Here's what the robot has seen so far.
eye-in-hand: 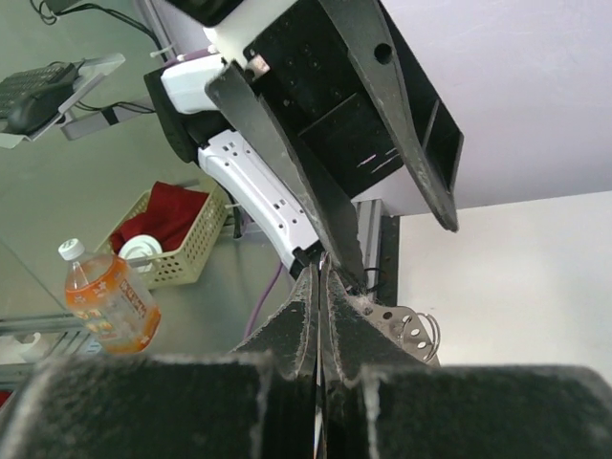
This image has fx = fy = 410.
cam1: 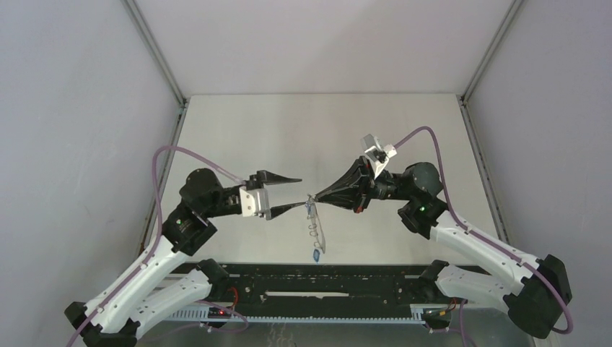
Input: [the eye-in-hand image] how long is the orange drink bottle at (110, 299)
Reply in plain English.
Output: From one end to the other, the orange drink bottle at (110, 299) is roughly 19.7 centimeters.
